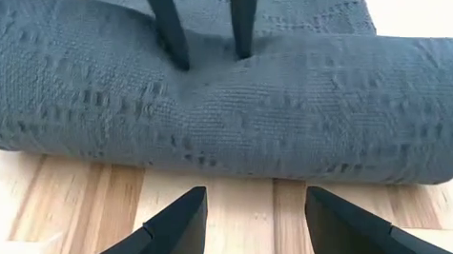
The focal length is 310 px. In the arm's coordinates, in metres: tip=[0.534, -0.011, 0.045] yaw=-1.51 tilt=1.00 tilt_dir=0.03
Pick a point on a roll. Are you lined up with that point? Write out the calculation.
Roll: pixel (213, 99)
Spot straight below the gripper: (250, 247)
Gap right in the image ≈ -0.018 m
Gap up in the image ≈ 0.046 m
Image right, in the arm's axes = (cos(yaw), sin(yaw)) = (cos(-1.51), sin(-1.51)) = (0.061, -0.998)
Image up, in the arm's axes = (-sin(yaw), cos(yaw)) = (0.998, 0.061)
Move = gap right × image right + gap up × image up = -0.018 × (0.061, -0.998) + 0.046 × (0.998, 0.061) = (0.045, 0.021) m
Goal = tip + move = (0.534, -0.011) + (0.045, 0.021) = (0.579, 0.010) m
Distance to move = √(0.045² + 0.021²) = 0.050 m
Lined up (within 0.02 m)? 0.050 ≥ 0.02, so no
